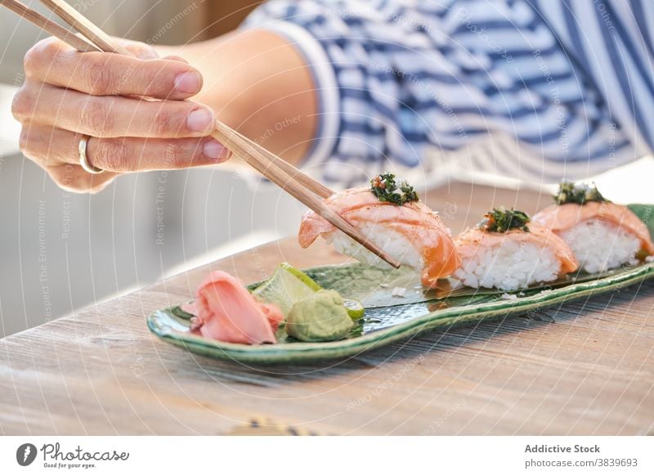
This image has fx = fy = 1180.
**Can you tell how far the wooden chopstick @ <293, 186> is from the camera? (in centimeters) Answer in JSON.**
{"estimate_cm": 53.5}

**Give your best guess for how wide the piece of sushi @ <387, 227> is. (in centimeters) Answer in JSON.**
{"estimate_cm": 4.2}

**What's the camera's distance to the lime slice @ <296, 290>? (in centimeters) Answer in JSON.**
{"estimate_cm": 53.1}

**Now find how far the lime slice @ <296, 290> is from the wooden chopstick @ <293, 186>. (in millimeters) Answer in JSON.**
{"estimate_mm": 47}

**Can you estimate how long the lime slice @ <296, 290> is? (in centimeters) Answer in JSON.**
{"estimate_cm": 4.7}

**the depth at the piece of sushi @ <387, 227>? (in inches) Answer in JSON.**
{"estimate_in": 22.1}

